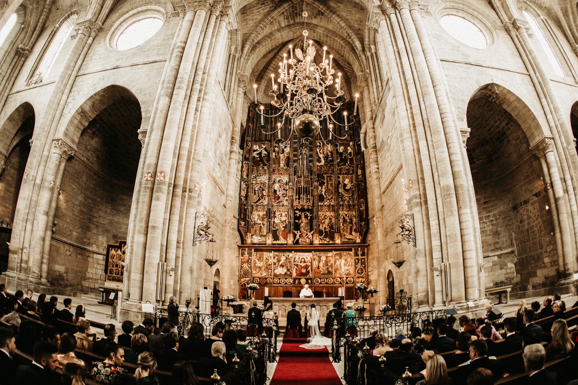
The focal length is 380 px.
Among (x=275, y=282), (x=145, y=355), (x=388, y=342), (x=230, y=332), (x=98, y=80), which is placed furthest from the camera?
(x=275, y=282)

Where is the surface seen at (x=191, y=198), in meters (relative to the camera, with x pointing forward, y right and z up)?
(13.95, -3.53, -0.19)

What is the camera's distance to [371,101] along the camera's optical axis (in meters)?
21.9

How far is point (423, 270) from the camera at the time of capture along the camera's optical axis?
12.9 metres

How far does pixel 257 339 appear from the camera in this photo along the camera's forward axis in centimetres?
841

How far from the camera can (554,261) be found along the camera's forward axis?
46.9 ft

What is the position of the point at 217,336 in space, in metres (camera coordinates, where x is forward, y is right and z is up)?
(6.92, -1.26, -2.55)

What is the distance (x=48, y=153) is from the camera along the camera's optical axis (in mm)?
15226

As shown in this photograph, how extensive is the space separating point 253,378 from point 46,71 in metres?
17.9

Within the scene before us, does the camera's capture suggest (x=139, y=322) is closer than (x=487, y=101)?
Yes

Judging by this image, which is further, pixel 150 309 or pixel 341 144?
pixel 341 144

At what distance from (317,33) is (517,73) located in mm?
12249

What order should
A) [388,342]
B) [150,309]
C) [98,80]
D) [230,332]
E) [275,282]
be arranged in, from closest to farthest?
[230,332]
[388,342]
[150,309]
[98,80]
[275,282]

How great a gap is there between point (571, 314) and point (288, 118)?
67.1 ft

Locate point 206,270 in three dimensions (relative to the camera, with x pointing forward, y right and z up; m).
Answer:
(16.08, -3.39, -3.22)

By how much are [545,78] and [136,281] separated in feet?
56.2

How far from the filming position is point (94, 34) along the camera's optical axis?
17327 millimetres

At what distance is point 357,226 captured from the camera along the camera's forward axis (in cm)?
2186

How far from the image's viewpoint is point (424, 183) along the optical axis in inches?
520

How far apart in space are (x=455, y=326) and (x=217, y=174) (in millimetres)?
11680

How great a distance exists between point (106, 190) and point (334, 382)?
16517 mm

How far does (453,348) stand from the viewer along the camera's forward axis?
5932 mm

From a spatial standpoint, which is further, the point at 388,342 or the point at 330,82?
the point at 330,82
